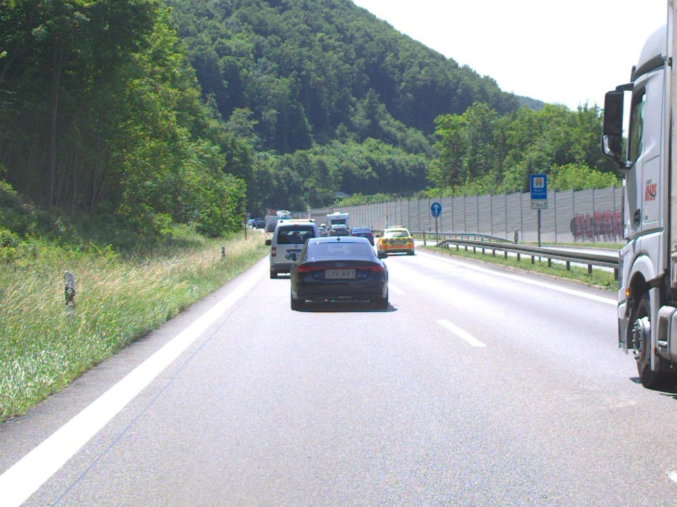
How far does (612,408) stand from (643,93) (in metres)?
3.51

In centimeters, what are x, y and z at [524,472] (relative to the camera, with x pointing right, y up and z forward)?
(118, -137, 1065)

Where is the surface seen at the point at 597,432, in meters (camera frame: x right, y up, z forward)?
(1.97, -1.36, 12.85)

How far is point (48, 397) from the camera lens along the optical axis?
14.8m

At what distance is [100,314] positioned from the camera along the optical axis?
22.3 meters

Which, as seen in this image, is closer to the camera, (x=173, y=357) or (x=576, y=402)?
(x=576, y=402)

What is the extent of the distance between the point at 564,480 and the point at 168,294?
19385 mm

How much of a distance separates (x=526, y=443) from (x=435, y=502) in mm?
2783

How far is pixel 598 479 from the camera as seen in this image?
10360 mm

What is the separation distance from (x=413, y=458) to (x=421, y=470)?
326 mm

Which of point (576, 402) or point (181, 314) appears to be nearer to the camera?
point (576, 402)

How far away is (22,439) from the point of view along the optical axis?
488 inches

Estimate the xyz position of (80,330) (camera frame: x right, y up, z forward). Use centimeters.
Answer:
(-296, -87, 1924)

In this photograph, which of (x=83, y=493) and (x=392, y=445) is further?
(x=392, y=445)

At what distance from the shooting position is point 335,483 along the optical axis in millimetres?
10184

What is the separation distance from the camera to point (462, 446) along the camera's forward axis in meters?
11.8

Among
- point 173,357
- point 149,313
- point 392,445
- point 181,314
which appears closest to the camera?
point 392,445

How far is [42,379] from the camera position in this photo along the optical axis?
1557cm

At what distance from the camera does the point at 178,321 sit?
93.0 feet

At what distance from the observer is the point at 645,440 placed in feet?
41.2

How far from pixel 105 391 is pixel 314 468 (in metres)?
5.65

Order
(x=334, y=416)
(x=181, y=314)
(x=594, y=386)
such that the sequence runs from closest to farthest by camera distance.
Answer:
(x=334, y=416), (x=594, y=386), (x=181, y=314)

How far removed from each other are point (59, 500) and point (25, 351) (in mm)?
7571
